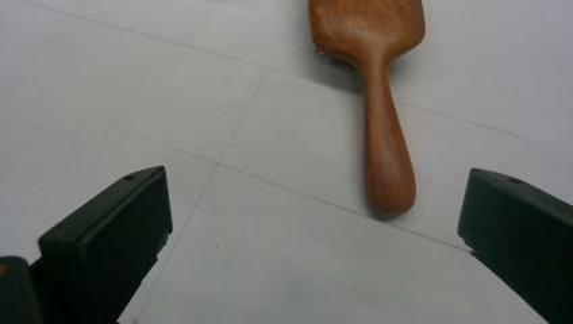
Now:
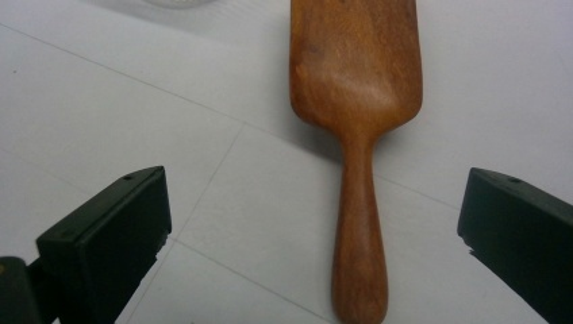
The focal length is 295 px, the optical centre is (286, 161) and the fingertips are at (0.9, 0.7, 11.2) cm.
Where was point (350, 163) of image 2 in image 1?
[369, 80]
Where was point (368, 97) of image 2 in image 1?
[380, 26]
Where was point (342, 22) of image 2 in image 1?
out of view
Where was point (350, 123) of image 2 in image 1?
[367, 46]
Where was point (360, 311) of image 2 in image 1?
[394, 195]
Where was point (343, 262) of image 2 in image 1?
[373, 156]
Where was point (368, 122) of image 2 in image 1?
[382, 44]
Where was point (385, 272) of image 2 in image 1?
[410, 163]
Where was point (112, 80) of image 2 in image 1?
[143, 42]
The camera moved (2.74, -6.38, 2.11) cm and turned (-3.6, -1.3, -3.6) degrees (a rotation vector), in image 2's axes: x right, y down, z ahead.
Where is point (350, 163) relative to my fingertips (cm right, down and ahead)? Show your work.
Same point in image 1: (369, 80)
Lens distortion: small
Without the rotation = (369, 80) rotated by (3.6, 1.3, 3.6) degrees = (384, 65)
Shift in y = 65 − 163 = -98 px
Pixels from centre = 65 − 161 = -96 px
Depth = (focal length × move down − pixels from centre × move ahead) / shift = (295 × (-6.38) − (-96) × 2.11) / (-98) = (-1882.1 − (-202.56)) / (-98) = -1679.54 / (-98) = 17.1 cm
Right of the camera = (x − centre x) × depth / focal length = (350 − 286) × 17.1 / 295 = 3.7 cm
Down from the camera = (y − centre y) × depth / focal length = (163 − 161) × 17.1 / 295 = 0.1 cm
From the fingertips = (right, down, depth) − fingertips = (3.7, 0.1, 17.1) − (0.9, 0.7, 11.2) = (2.8, -0.6, 5.9) cm
Between the fingers? no
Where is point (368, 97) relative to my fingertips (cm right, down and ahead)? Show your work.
Same point in image 1: (380, 26)
Lens distortion: small
Without the rotation = (380, 26) rotated by (3.6, 1.3, 3.6) degrees = (400, 8)
Shift in y = 8 − 97 = -89 px
Pixels from centre = 8 − 161 = -153 px
Depth = (focal length × move down − pixels from centre × move ahead) / shift = (295 × (-6.38) − (-153) × 2.11) / (-89) = (-1882.1 − (-322.83)) / (-89) = -1559.27 / (-89) = 17.5 cm
Right of the camera = (x − centre x) × depth / focal length = (368 − 286) × 17.5 / 295 = 4.9 cm
Down from the camera = (y − centre y) × depth / focal length = (97 − 161) × 17.5 / 295 = -3.8 cm
From the fingertips = (right, down, depth) − fingertips = (4.9, -3.8, 17.5) − (0.9, 0.7, 11.2) = (4.0, -4.5, 6.3) cm
Between the fingers? no
